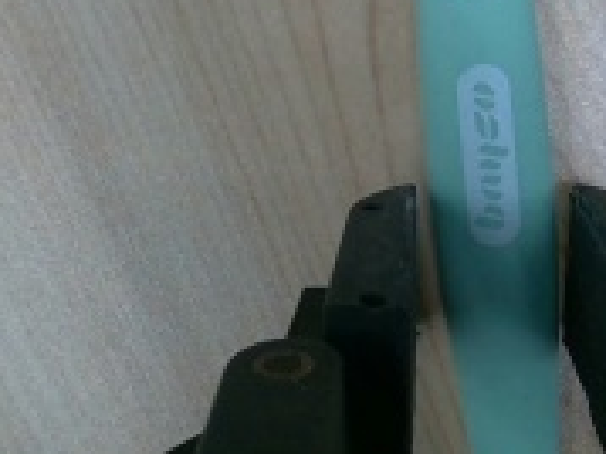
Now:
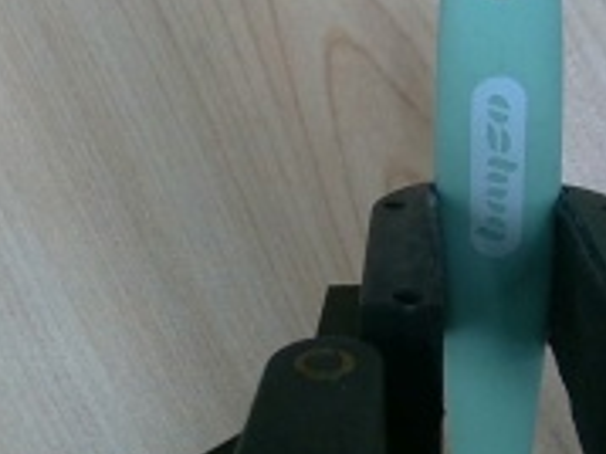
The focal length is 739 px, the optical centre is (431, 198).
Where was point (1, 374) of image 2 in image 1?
out of view
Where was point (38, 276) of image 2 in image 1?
out of view
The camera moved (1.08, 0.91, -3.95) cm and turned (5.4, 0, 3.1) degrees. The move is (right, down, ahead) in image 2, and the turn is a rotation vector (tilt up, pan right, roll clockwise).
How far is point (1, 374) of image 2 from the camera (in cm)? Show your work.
In image 1: out of view, so can't triangulate
Depth by eye ≈ 15.1 cm
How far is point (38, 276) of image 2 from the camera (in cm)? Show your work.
In image 1: out of view, so can't triangulate
Depth by eye ≈ 15.0 cm
